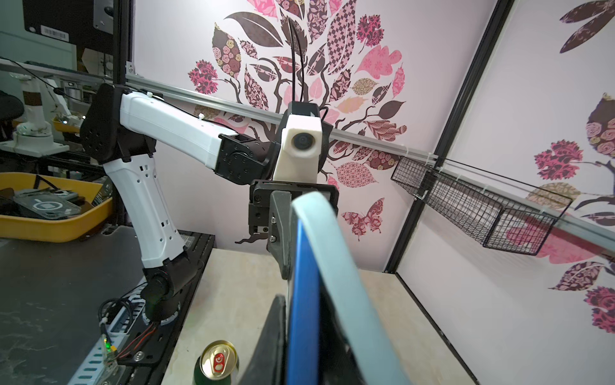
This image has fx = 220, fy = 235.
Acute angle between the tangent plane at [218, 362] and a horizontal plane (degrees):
9
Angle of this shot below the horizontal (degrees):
18
